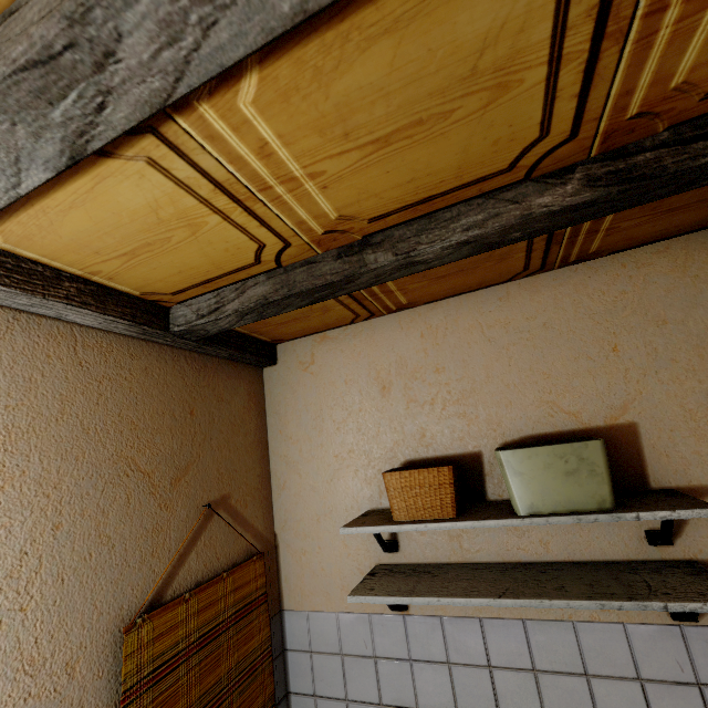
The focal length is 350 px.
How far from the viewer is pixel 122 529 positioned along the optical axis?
1.24 metres

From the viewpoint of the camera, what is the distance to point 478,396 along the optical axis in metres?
1.70

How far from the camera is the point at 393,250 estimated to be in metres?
1.15

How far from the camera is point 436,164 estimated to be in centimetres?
92

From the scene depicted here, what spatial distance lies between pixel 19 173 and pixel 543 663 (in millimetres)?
2232

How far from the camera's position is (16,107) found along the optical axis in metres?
0.53

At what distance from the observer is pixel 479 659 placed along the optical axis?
4.96 ft

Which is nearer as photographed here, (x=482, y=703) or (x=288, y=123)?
(x=288, y=123)

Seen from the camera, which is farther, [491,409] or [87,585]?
[491,409]

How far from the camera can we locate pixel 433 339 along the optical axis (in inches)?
72.4

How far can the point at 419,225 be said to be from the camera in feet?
3.70

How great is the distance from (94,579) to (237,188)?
1.28m

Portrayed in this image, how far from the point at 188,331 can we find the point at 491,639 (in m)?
1.84

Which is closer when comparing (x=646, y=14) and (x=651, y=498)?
(x=646, y=14)

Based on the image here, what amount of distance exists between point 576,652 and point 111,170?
2216mm

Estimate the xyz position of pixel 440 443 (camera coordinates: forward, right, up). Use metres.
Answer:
(1.73, 0.42, -0.44)

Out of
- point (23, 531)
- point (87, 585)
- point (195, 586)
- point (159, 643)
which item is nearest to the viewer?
point (23, 531)

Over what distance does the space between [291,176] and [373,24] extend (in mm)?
368

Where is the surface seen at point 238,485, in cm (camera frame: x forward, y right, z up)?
(181, -59, -67)

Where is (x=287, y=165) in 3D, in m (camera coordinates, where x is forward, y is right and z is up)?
(0.85, -0.16, 0.45)

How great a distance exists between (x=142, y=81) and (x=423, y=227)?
0.80 meters

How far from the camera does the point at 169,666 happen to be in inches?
49.7

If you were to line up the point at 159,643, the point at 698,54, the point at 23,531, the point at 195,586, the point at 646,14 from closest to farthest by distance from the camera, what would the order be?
the point at 646,14, the point at 698,54, the point at 23,531, the point at 159,643, the point at 195,586
